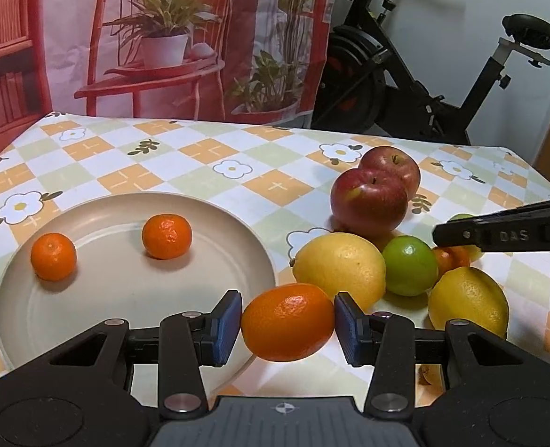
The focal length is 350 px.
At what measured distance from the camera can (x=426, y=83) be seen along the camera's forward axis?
1372 mm

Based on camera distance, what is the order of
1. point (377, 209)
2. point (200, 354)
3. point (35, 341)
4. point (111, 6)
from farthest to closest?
point (111, 6)
point (377, 209)
point (35, 341)
point (200, 354)

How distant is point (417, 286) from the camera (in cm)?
23.9

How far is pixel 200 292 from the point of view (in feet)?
0.777

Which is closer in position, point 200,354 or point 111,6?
point 200,354

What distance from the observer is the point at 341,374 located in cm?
20.3

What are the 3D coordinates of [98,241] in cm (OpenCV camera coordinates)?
(-14.2, 1.5, 25.8)

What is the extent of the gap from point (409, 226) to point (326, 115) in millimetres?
1233

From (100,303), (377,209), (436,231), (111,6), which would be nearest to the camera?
(100,303)

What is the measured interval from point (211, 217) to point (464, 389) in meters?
0.241

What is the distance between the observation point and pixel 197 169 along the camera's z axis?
380mm

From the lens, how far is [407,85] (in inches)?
46.98

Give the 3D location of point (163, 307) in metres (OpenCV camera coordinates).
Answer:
(-0.075, 0.056, 0.223)

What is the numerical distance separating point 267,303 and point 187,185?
0.765 ft

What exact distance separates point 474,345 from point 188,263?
0.212m

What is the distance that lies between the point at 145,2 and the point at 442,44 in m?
1.205

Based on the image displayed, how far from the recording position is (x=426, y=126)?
1.201 meters

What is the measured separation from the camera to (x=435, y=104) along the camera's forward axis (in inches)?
38.66

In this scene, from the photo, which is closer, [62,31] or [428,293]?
[428,293]

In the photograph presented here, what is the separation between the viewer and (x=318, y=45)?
1.205 m

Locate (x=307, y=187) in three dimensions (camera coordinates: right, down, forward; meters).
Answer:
(0.034, -0.038, 0.372)

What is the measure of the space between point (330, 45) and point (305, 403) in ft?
4.839

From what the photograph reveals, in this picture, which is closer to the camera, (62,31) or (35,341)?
(35,341)
